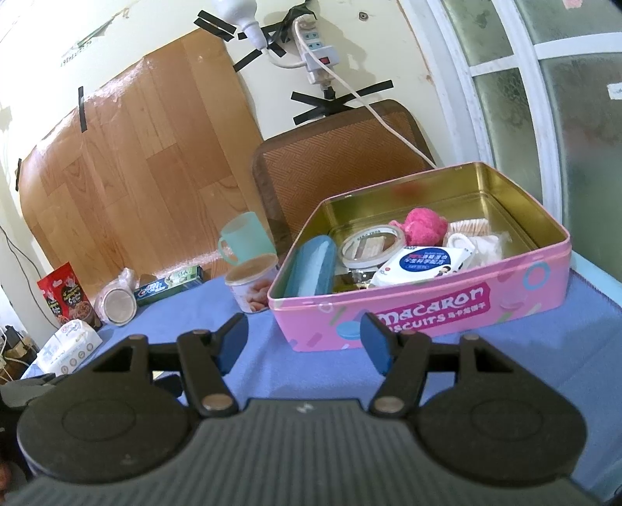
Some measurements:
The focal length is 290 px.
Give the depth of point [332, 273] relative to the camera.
~31.7 cm
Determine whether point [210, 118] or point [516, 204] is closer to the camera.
Point [516, 204]
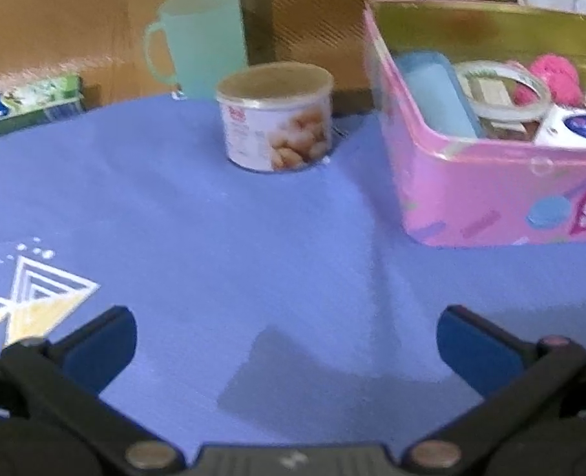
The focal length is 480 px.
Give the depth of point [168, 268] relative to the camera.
~25.9 cm
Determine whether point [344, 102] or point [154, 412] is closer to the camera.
Point [154, 412]
